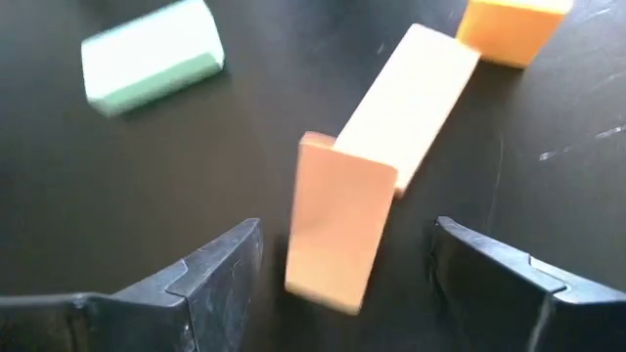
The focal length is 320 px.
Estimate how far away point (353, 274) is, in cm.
10.6
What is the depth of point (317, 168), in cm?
10.4
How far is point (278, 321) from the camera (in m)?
0.114
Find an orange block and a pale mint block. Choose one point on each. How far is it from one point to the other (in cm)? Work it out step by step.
Orange block: at (507, 28), depth ≈ 11.4 cm
Pale mint block: at (147, 58), depth ≈ 14.4 cm
Difference across the image ≈ 14.6 cm
Depth difference = 14.4 - 11.4 = 3.0 cm
Total distance = √(difference across the image² + depth difference²) = √(14.6² + 3.0²) = 14.9 cm
